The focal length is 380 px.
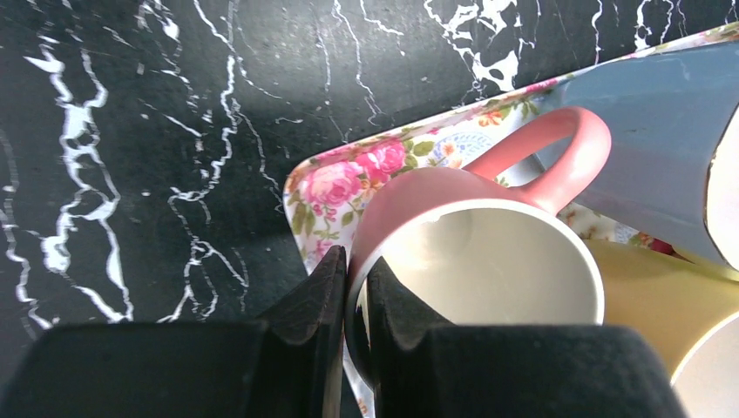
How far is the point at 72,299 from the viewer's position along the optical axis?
20.5cm

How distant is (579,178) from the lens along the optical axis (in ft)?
0.389

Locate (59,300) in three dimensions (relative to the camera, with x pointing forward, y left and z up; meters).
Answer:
(0.204, 0.166, -0.048)

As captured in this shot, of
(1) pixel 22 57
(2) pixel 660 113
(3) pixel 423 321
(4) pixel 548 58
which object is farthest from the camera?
(4) pixel 548 58

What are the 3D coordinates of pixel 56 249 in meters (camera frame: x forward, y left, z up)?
(0.195, 0.161, -0.019)

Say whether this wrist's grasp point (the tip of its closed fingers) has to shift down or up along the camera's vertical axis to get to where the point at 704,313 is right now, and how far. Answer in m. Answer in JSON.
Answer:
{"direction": "down", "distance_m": 0.025}

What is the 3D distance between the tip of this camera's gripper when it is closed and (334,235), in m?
0.071

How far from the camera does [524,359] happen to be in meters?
0.032

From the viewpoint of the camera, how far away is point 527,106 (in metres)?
0.218

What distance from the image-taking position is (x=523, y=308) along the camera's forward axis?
15.0 cm

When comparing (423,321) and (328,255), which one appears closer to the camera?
(423,321)

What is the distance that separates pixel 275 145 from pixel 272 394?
0.181m

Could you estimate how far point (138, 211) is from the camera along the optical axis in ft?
0.648

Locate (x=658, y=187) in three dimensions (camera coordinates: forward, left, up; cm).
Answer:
(13.5, -10.7, 0.9)

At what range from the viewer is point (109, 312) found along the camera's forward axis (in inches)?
8.30

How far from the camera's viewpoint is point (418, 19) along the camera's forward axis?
19.5 cm

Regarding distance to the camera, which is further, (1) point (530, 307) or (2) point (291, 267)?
(2) point (291, 267)

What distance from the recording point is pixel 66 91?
0.175 meters

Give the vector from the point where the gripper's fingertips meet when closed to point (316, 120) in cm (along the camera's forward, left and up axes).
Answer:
(5.2, 2.2, 6.7)

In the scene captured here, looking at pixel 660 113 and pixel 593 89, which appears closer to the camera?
pixel 660 113

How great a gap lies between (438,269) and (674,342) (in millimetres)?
102

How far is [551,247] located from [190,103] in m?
0.174

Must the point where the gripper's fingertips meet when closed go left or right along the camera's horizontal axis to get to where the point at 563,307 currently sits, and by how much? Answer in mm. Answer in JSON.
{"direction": "right", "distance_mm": 73}

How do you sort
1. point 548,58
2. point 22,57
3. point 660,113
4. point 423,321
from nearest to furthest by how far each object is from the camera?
point 423,321 → point 660,113 → point 22,57 → point 548,58

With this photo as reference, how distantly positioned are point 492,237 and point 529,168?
82 millimetres

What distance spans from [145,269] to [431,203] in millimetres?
173

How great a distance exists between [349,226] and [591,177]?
129 mm
